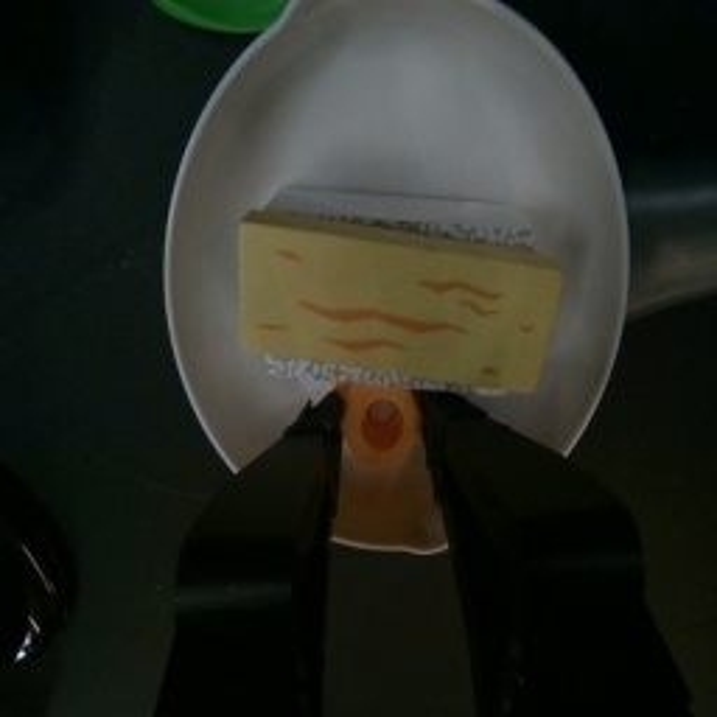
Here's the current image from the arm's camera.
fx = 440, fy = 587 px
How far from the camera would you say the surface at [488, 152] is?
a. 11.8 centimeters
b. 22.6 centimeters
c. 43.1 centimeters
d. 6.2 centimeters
a
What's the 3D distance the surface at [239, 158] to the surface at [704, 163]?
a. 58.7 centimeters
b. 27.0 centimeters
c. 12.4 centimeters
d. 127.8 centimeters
c
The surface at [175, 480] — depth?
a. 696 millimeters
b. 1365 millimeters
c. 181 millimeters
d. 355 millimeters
c
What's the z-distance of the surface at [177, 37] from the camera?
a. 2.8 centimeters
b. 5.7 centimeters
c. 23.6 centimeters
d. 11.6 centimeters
d
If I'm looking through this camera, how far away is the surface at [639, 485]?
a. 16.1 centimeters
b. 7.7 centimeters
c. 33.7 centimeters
a
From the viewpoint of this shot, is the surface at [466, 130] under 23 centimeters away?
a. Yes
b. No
a
